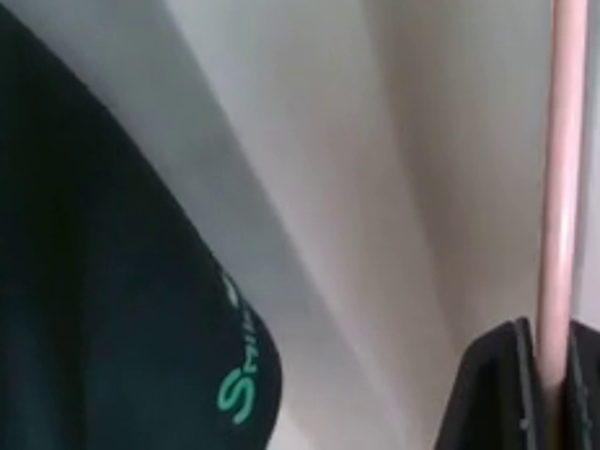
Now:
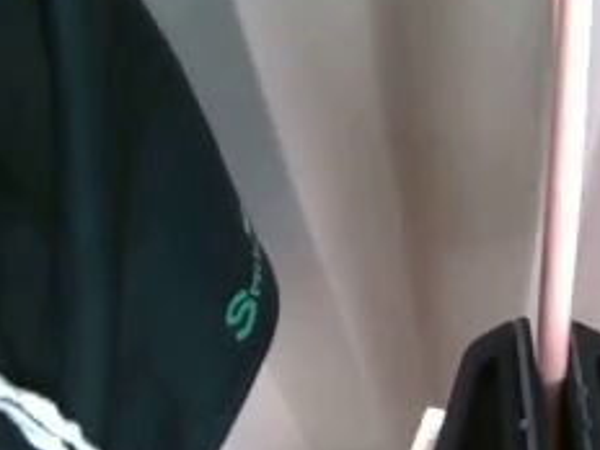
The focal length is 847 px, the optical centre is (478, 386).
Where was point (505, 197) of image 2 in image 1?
[538, 226]
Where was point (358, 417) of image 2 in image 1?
out of view
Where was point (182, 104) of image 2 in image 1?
[136, 179]
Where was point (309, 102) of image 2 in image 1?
[300, 151]
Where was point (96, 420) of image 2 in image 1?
out of view
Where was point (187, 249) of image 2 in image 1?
[162, 346]
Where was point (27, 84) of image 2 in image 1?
out of view
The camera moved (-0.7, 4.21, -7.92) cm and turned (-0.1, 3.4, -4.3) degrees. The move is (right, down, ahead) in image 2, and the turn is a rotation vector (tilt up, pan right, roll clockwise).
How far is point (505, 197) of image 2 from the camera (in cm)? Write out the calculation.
Same point in image 1: (538, 226)
Lens distortion: small
Without the rotation = (538, 226) rotated by (0.1, -3.4, 4.3) degrees = (500, 228)
Disparity in y = 228 - 197 = 31 px
Pixels from centre = 228 - 386 = -158 px
Depth = (focal length * move down - pixels from centre * move ahead) / disparity = (847 * 4.21 - (-158) * (-7.92)) / 31 = (3565.87 - 1251.36) / 31 = 2314.51 / 31 = 74.7 cm
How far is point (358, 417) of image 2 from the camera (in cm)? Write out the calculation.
Same point in image 1: out of view, so can't triangulate
Estimated depth ≈ 101.4 cm
